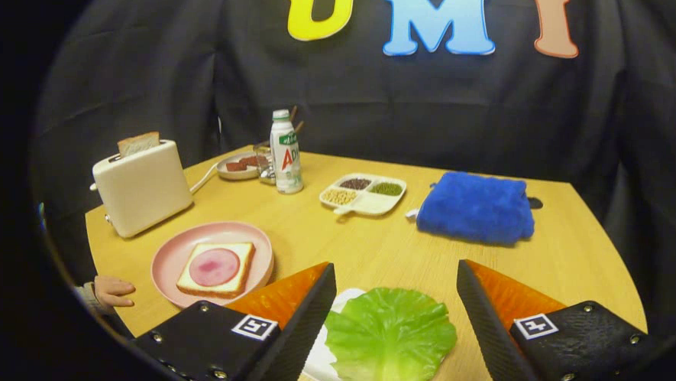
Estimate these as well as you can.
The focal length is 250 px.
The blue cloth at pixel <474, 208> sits 34 centimeters from the camera.
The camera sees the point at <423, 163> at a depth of 78 centimeters.
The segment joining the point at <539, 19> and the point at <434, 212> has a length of 78 centimeters.
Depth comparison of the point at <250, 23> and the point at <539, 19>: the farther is the point at <250, 23>.
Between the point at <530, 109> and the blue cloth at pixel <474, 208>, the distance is 52 centimeters.
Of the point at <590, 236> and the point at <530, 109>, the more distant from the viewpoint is the point at <530, 109>.
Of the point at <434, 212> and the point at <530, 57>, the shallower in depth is the point at <434, 212>.
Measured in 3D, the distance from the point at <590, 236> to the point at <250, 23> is 143 centimeters.
